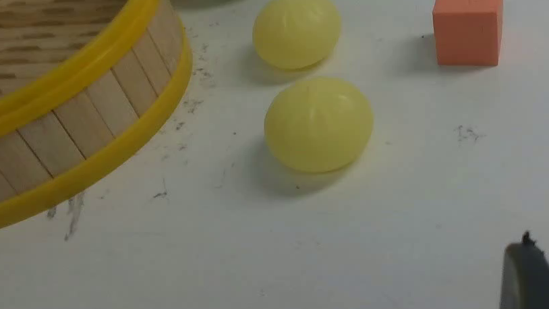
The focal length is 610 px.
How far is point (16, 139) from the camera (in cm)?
29.7
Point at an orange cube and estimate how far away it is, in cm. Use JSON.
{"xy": [469, 3], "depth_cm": 32.1}
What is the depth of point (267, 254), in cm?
27.6
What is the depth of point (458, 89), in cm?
32.9
